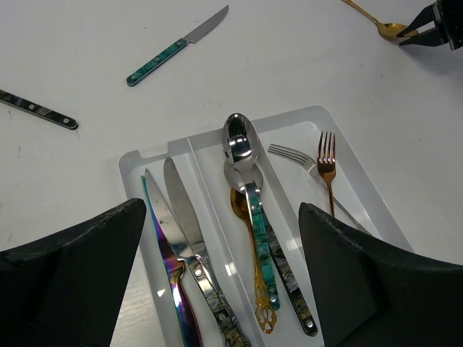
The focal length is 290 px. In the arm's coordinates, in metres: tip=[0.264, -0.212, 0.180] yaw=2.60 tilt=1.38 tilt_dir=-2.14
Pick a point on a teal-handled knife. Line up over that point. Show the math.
Teal-handled knife: pixel (214, 21)
Where the gripper would land: (201, 265)
Error right in the image ≈ -0.003 m
Error up in the image ≈ 0.383 m
Image right, in the arm's axes = (cos(yaw), sin(yaw)) = (cos(2.60), sin(2.60)) = (-0.857, 0.516)
Image up, in the arm's axes = (-sin(yaw), cos(yaw)) = (-0.516, -0.857)
Move = error right × image right + error up × image up = -0.003 × (-0.857, 0.516) + 0.383 × (-0.516, -0.857) = (-0.195, -0.330) m
Goal = tip + move = (0.264, -0.212) + (-0.195, -0.330) = (0.069, -0.542) m
Length of the move = √((-0.195)² + (-0.330)²) = 0.383 m
Lined up before the move (within 0.02 m)? 0.383 ≥ 0.02, so no
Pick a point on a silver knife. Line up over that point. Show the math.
Silver knife: pixel (224, 316)
Where the gripper would land: (201, 265)
Error right in the image ≈ 0.024 m
Error up in the image ≈ -0.046 m
Image right, in the arm's axes = (cos(yaw), sin(yaw)) = (cos(2.60), sin(2.60)) = (-0.857, 0.516)
Image up, in the arm's axes = (-sin(yaw), cos(yaw)) = (-0.516, -0.857)
Move = error right × image right + error up × image up = 0.024 × (-0.857, 0.516) + (-0.046) × (-0.516, -0.857) = (0.003, 0.052) m
Goal = tip + move = (0.264, -0.212) + (0.003, 0.052) = (0.267, -0.160) m
Length of the move = √(0.003² + 0.052²) = 0.052 m
Lined up before the move (within 0.02 m)? 0.052 ≥ 0.02, so no
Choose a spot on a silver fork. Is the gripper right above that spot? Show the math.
Silver fork: pixel (288, 153)
Where the gripper would land: (201, 265)
Error right in the image ≈ 0.102 m
Error up in the image ≈ 0.142 m
Image right, in the arm's axes = (cos(yaw), sin(yaw)) = (cos(2.60), sin(2.60)) = (-0.857, 0.516)
Image up, in the arm's axes = (-sin(yaw), cos(yaw)) = (-0.516, -0.857)
Move = error right × image right + error up × image up = 0.102 × (-0.857, 0.516) + 0.142 × (-0.516, -0.857) = (-0.161, -0.069) m
Goal = tip + move = (0.264, -0.212) + (-0.161, -0.069) = (0.103, -0.281) m
Length of the move = √((-0.161)² + (-0.069)²) = 0.175 m
Lined up (within 0.02 m)? 0.175 ≥ 0.02, so no
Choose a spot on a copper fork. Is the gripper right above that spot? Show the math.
Copper fork: pixel (327, 144)
Where the gripper would land: (201, 265)
Error right in the image ≈ 0.142 m
Error up in the image ≈ 0.143 m
Image right, in the arm's axes = (cos(yaw), sin(yaw)) = (cos(2.60), sin(2.60)) = (-0.857, 0.516)
Image up, in the arm's axes = (-sin(yaw), cos(yaw)) = (-0.516, -0.857)
Move = error right × image right + error up × image up = 0.142 × (-0.857, 0.516) + 0.143 × (-0.516, -0.857) = (-0.195, -0.049) m
Goal = tip + move = (0.264, -0.212) + (-0.195, -0.049) = (0.069, -0.261) m
Length of the move = √((-0.195)² + (-0.049)²) = 0.201 m
Lined up (within 0.02 m)? 0.201 ≥ 0.02, so no
